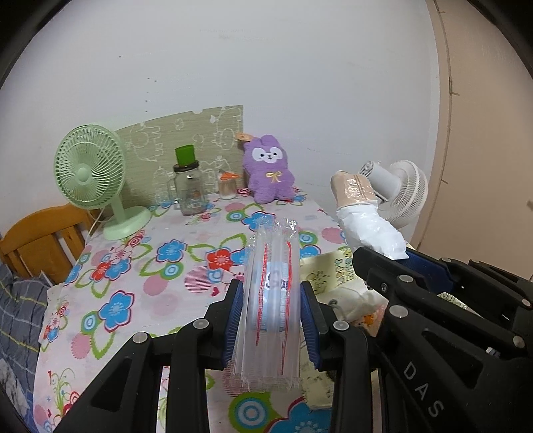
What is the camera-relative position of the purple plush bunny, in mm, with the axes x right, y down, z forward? (0, -175, 556)
